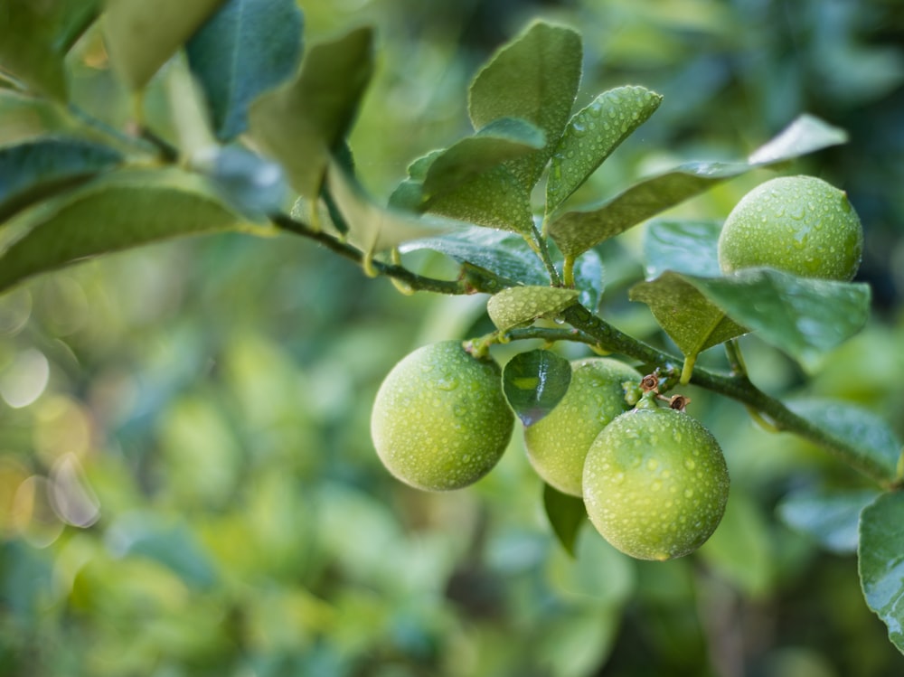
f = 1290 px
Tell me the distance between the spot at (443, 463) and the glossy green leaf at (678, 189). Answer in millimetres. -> 119 millimetres
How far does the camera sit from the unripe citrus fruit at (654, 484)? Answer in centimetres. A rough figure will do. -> 36 centimetres
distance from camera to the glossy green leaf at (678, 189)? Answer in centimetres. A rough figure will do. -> 31 centimetres
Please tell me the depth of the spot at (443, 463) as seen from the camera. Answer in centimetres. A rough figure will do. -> 39 centimetres
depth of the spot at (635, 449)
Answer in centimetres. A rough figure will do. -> 36 centimetres
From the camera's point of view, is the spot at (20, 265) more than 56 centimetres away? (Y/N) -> N
